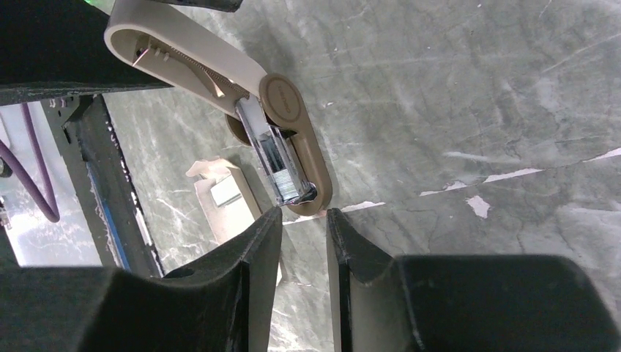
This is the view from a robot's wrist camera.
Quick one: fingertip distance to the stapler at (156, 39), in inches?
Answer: Roughly 3.6 inches
